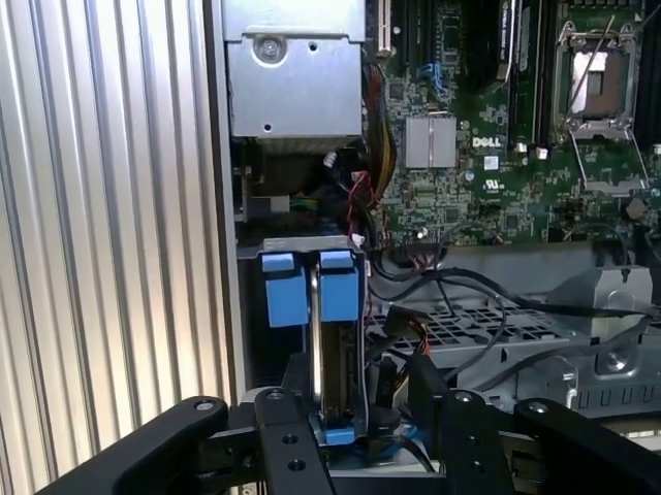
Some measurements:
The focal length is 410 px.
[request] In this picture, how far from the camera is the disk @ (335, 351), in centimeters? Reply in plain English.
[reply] In camera coordinates, the disk @ (335, 351) has a depth of 23.4 centimeters.
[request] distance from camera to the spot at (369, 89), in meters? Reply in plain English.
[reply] The distance from the camera to the spot at (369, 89) is 0.272 meters.
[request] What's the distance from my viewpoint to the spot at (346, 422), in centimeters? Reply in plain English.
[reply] From where the picture was taken, the spot at (346, 422) is about 23.9 centimeters away.
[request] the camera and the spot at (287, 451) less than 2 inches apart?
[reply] nope
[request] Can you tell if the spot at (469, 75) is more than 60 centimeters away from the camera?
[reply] nope
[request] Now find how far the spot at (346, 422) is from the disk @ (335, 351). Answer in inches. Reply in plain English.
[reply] The Euclidean distance from the disk @ (335, 351) to the spot at (346, 422) measures 1.7 inches.
